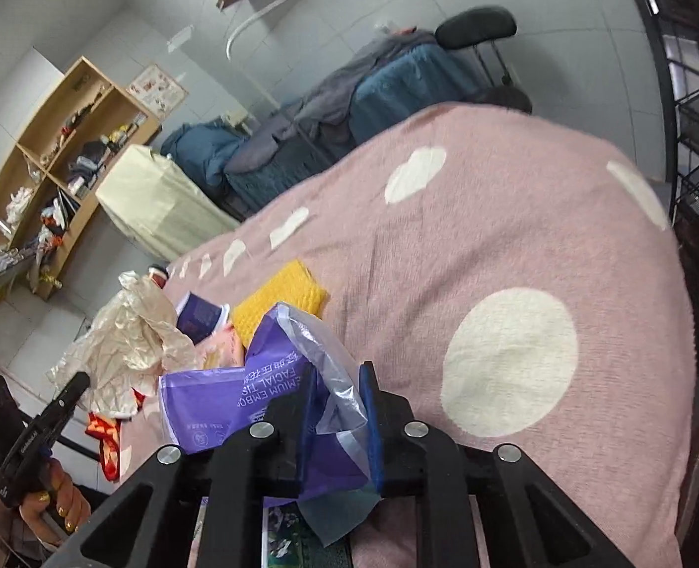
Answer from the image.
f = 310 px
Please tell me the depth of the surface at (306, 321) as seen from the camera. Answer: It's 12cm away.
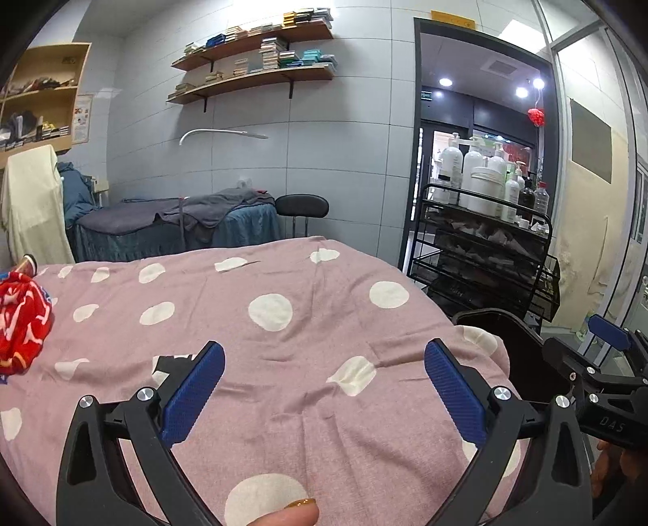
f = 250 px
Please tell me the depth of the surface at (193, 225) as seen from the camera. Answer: It's 89cm away.
